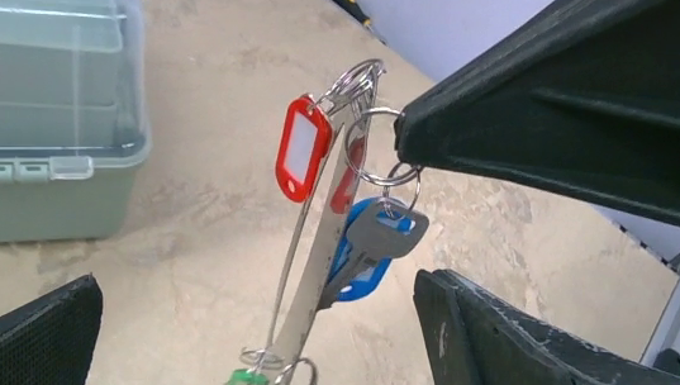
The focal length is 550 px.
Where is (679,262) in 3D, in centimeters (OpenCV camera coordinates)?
(41.6, 8.6, 69.9)

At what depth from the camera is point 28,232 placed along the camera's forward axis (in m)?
0.39

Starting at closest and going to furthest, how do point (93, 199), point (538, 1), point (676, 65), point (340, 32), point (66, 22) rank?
1. point (676, 65)
2. point (66, 22)
3. point (93, 199)
4. point (538, 1)
5. point (340, 32)

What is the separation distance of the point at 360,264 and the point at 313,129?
46 millimetres

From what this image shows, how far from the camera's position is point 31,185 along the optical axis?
13.24 inches

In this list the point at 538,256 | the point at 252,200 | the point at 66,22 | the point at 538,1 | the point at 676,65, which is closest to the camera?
the point at 676,65

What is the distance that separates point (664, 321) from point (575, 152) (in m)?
0.56

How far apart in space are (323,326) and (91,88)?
0.26m

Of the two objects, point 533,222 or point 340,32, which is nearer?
point 533,222

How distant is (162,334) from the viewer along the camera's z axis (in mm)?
399

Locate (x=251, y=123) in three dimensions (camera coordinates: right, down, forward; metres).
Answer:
(-0.098, -0.075, 0.588)

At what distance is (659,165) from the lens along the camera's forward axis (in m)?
0.14

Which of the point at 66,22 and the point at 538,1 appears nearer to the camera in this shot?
the point at 66,22

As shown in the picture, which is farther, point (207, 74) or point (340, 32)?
point (340, 32)

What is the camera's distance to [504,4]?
0.73 metres

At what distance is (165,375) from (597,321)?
0.43 m

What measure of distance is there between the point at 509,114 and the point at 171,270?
0.36m

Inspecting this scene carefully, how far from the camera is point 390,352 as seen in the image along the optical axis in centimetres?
46.0

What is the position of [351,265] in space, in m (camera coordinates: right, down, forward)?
(0.003, 0.023, 0.172)

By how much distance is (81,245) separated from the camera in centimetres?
42.2

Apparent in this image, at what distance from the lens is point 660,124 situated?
0.13 meters

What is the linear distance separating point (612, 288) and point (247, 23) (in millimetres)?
542

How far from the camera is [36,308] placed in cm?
10.4
